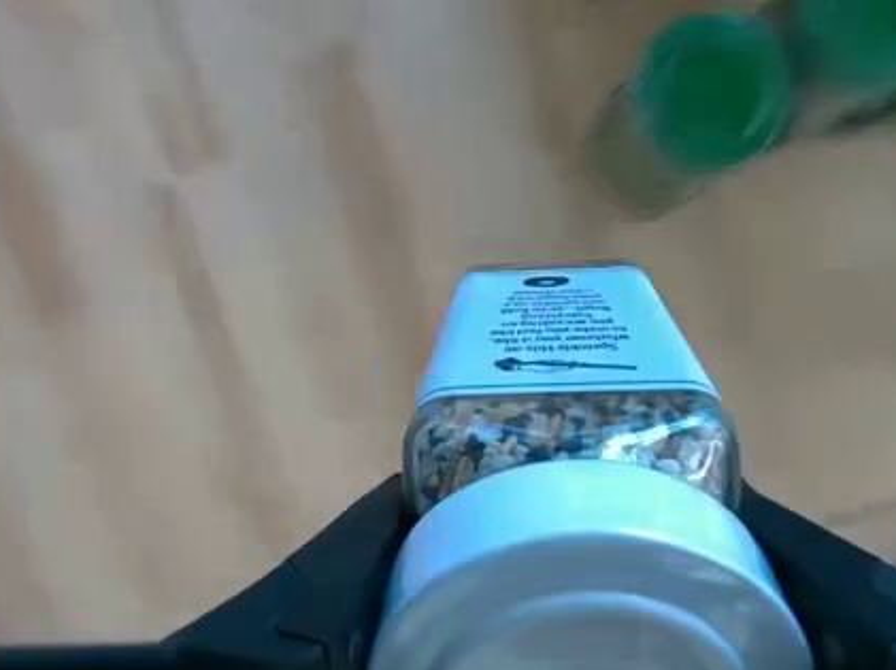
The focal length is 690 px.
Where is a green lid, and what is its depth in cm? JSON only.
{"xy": [711, 81], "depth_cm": 19.3}
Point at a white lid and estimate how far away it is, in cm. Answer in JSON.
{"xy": [590, 645], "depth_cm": 6.5}
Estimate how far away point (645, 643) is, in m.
0.07
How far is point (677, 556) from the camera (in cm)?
6.4
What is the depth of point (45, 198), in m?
0.35
